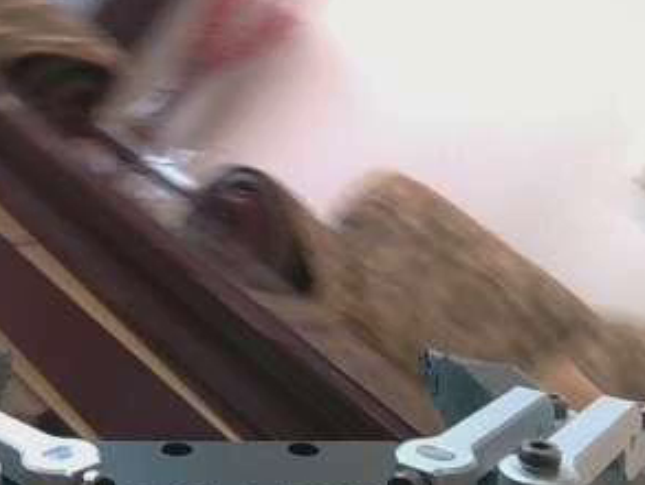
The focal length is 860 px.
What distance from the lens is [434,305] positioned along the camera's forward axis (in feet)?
6.919

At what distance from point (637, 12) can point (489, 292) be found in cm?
92.2

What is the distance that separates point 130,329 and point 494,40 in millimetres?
2064

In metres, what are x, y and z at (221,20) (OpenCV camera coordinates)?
(-0.316, -0.694, 2.645)

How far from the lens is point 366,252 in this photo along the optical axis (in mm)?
2172

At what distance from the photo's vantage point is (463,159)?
2506 millimetres

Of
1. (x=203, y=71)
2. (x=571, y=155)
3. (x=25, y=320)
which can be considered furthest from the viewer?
(x=203, y=71)

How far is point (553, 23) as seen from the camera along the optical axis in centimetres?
250.0

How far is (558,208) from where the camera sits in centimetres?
241.5

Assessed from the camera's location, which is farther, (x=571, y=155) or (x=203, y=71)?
(x=203, y=71)

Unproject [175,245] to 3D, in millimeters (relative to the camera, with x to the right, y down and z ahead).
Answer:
(-114, 2, 659)

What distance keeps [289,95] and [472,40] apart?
558mm

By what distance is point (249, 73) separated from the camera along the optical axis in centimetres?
271.9

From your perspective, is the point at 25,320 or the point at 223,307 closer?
the point at 223,307

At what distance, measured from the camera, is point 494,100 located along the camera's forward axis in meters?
2.514

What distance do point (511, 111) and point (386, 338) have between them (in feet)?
2.721

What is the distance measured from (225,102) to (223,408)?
2153mm

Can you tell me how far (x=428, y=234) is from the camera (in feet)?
7.216

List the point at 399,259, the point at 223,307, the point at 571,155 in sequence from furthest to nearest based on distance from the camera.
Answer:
the point at 571,155, the point at 399,259, the point at 223,307

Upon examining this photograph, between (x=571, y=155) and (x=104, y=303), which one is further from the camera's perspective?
(x=571, y=155)

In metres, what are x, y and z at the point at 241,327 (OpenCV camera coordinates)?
(-0.062, 0.062, 0.645)

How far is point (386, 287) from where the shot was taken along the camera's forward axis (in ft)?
7.002

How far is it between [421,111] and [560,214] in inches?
18.76
